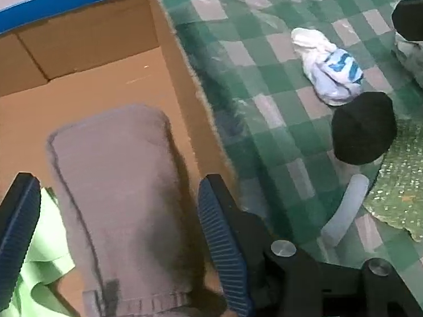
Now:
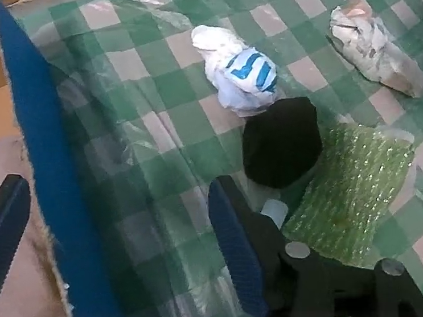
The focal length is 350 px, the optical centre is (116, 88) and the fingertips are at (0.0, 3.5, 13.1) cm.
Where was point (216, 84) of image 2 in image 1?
[313, 76]
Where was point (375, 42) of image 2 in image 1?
out of view
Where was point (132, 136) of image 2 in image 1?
[245, 112]
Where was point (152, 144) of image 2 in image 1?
[263, 120]
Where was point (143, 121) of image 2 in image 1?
[254, 101]
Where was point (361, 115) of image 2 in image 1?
[418, 117]
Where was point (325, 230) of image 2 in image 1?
[396, 204]
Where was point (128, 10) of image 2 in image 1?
[234, 8]
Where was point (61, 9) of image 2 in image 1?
[172, 0]
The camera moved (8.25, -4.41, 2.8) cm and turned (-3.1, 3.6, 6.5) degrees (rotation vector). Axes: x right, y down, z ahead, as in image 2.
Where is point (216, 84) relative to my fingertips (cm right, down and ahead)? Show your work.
Same point in image 1: (313, 76)
Lens distortion: too large to triangulate
Estimated depth: about 26.8 cm
Right of the camera: about 7.9 cm
Down from the camera: about -0.4 cm
Offset = (right, down, depth) - fingertips = (7.9, -0.4, 26.8) - (0.0, 3.5, 13.1) = (7.9, -3.9, 13.7) cm
Would closing now pinch that exact spot? no
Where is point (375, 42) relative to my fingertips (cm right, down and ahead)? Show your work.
Same point in image 1: out of view, so can't triangulate
Estimated depth: about 24.7 cm
Right of the camera: about 23.0 cm
Down from the camera: about -4.1 cm
Offset = (right, down, depth) - fingertips = (23.0, -4.1, 24.7) - (0.0, 3.5, 13.1) = (23.0, -7.6, 11.6) cm
Would closing now pinch that exact spot? no
